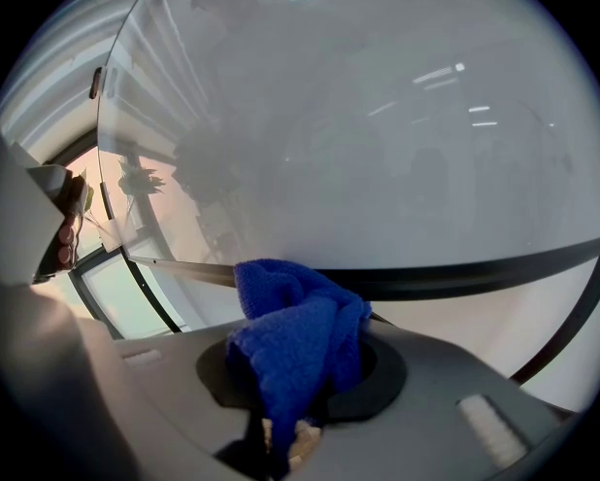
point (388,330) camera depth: 6.7 centimeters
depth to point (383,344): 5.9 centimeters
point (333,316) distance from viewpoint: 7.4 centimeters
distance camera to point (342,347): 6.5 centimeters
